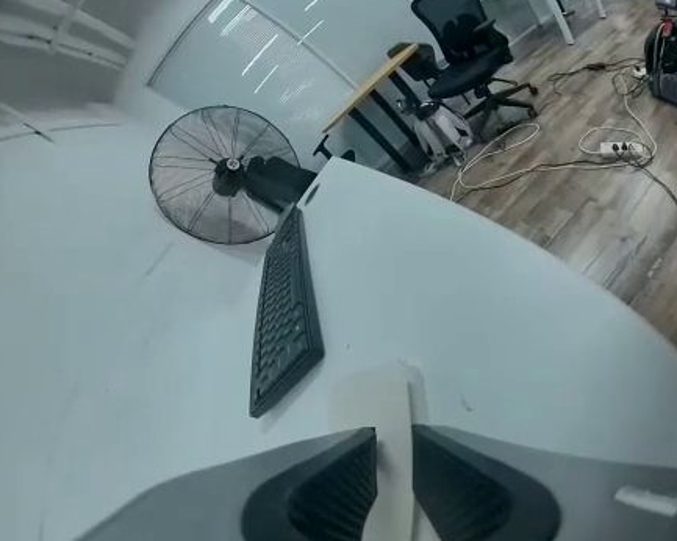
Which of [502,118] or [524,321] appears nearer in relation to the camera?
[524,321]

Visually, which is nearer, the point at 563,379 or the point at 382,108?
the point at 563,379

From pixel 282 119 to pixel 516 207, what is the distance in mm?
2023

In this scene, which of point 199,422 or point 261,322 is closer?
point 261,322

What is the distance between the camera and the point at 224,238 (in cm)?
108.2

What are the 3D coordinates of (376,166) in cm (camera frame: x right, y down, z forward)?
(35.8, -108.4, 239.3)

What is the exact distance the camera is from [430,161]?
5.589 feet

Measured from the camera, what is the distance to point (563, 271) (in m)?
0.085

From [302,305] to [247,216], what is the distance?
1111 millimetres

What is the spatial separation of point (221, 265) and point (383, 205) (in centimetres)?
89.1

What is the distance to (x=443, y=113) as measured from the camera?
1.311 meters

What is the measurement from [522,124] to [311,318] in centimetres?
178.9

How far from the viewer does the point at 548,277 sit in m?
0.091

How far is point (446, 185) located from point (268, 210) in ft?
3.600

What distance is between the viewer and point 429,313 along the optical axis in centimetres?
14.3

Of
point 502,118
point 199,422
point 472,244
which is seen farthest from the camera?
point 502,118

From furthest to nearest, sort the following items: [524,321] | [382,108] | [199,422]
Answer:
[382,108] → [199,422] → [524,321]

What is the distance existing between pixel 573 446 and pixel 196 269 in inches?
39.98

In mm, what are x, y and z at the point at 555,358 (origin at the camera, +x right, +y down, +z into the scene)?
(93, 35, 70)

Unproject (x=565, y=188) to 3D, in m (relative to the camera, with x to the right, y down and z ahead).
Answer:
(0.950, -0.415, 0.743)

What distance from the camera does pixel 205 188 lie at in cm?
111.2

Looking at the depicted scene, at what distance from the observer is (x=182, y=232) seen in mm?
975

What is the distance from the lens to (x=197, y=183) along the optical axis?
1.086 meters
